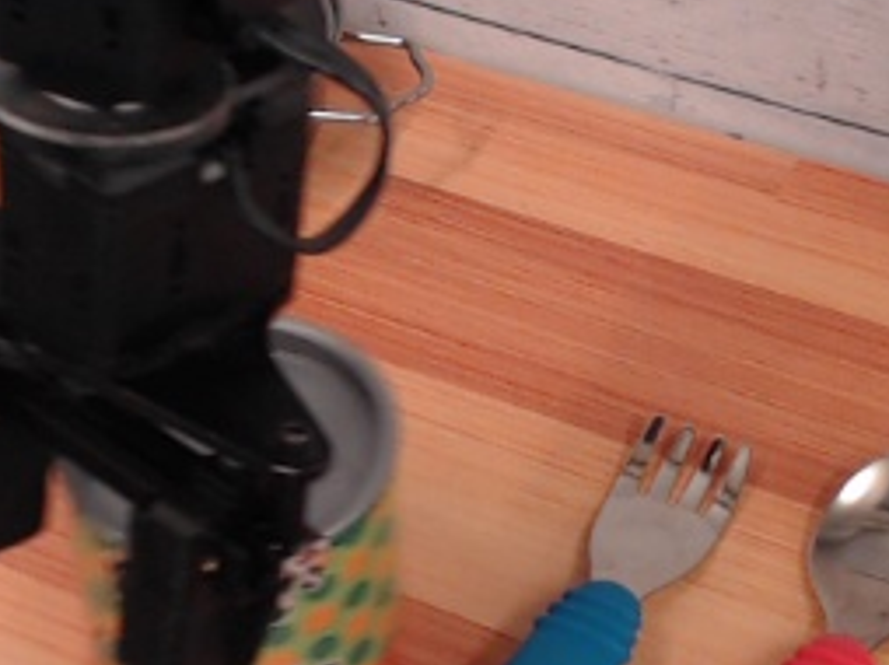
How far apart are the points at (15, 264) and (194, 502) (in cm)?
4.9
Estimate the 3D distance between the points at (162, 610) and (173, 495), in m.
0.020
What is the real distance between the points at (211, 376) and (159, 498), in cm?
2.1
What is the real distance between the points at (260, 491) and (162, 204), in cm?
4.8
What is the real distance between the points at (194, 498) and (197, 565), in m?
0.011
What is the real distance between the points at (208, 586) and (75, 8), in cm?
9.4
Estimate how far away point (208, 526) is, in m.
0.335
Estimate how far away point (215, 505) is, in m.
0.338
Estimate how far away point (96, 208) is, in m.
0.324
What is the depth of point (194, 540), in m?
0.335
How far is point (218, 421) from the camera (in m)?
0.332
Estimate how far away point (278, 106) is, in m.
0.343
